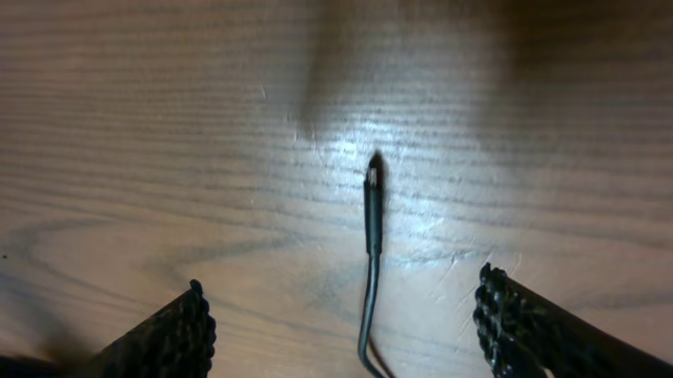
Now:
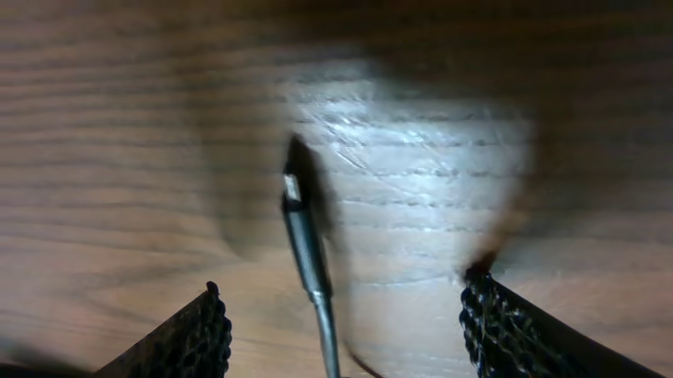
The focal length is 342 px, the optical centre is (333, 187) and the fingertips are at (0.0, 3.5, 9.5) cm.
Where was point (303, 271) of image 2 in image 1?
[369, 231]
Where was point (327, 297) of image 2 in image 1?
[378, 254]
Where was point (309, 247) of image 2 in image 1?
[376, 212]
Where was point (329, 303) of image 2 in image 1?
[378, 260]
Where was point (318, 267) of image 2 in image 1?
[378, 228]
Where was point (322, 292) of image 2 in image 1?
[376, 249]
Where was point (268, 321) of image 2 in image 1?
[313, 301]
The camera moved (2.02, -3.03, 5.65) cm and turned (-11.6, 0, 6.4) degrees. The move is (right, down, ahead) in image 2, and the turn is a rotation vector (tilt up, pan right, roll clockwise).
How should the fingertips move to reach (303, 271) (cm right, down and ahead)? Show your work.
Same point in image 1: (369, 231)
Lens distortion: small
Corrected for the turn = (369, 231) rotated by (11.6, 0, -6.4) degrees = (370, 157)
Disparity in y = 157 - 271 = -114 px
Pixels from centre = 157 - 187 = -30 px
Depth = (focal length * move down - pixels from centre * move ahead) / disparity = (342 * (-3.03) - (-30) * 5.65) / (-114) = (-1036.26 - (-169.5)) / (-114) = -866.76 / (-114) = 7.6 cm
Right of the camera = (x - centre x) * depth / focal length = (303 - 333) * 7.6 / 342 = -0.7 cm
Down from the camera = (y - centre y) * depth / focal length = (271 - 187) * 7.6 / 342 = 1.9 cm
Offset = (right, down, depth) - fingertips = (-0.7, 1.9, 7.6) - (0.0, 3.5, 9.5) = (-0.7, -1.6, -1.9) cm
Between the fingers? no
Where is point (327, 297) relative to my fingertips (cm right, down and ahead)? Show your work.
Same point in image 1: (378, 254)
Lens distortion: small
Corrected for the turn = (378, 254) rotated by (11.6, 0, -6.4) degrees = (380, 179)
Disparity in y = 179 - 297 = -118 px
Pixels from centre = 179 - 187 = -8 px
Depth = (focal length * move down - pixels from centre * move ahead) / disparity = (342 * (-3.03) - (-8) * 5.65) / (-118) = (-1036.26 - (-45.2)) / (-118) = -991.06 / (-118) = 8.4 cm
Right of the camera = (x - centre x) * depth / focal length = (327 - 333) * 8.4 / 342 = -0.1 cm
Down from the camera = (y - centre y) * depth / focal length = (297 - 187) * 8.4 / 342 = 2.7 cm
Offset = (right, down, depth) - fingertips = (-0.1, 2.7, 8.4) - (0.0, 3.5, 9.5) = (-0.1, -0.8, -1.1) cm
Between the fingers? maybe
